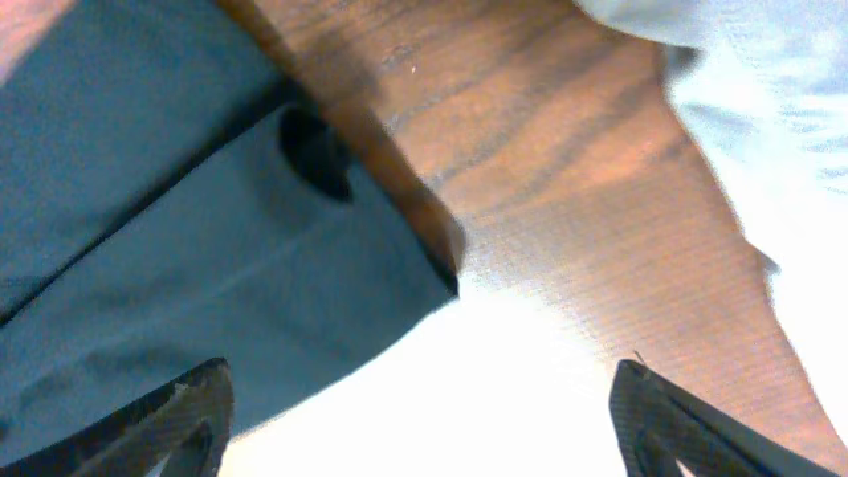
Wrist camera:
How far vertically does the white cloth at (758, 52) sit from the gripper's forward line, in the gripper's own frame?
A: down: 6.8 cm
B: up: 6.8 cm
B: up: 6.8 cm
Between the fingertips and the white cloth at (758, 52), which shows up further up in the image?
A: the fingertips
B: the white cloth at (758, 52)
B: the white cloth at (758, 52)
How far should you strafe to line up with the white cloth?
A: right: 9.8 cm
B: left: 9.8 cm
A: right: 9.8 cm
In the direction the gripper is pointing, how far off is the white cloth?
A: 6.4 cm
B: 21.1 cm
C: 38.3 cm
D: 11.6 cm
A: 6.4 cm
